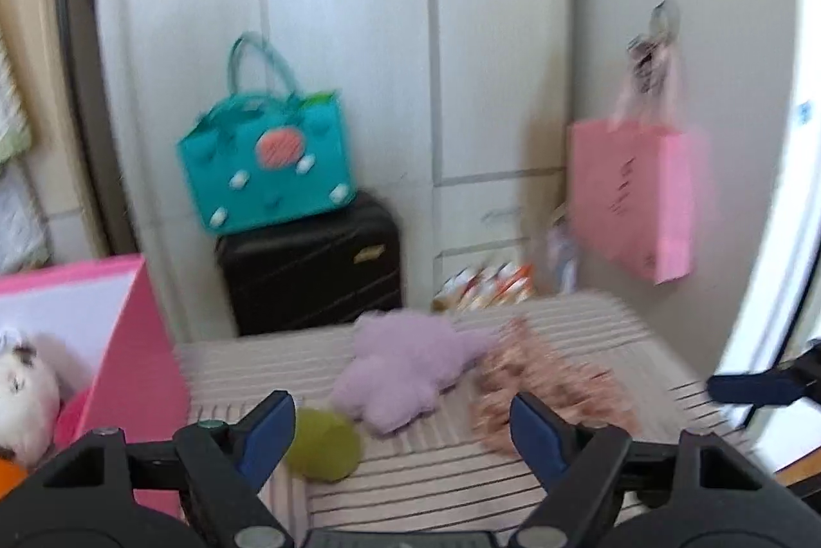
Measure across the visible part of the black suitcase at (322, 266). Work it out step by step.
True size ≈ 34.0 cm
Opposite edges: (229, 295), (399, 243)
Apparent size = √((399 − 229)² + (295 − 243)²) = 178 px
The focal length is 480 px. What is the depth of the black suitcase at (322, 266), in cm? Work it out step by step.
Depth = focal length × true size / apparent size = 480 × 34.0 / 178 = 91.7 cm
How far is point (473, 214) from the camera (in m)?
1.19
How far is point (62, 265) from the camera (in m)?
1.07
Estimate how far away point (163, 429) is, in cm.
24.1
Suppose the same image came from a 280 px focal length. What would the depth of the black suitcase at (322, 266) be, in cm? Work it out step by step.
Depth = focal length × true size / apparent size = 280 × 34.0 / 178 = 53.5 cm
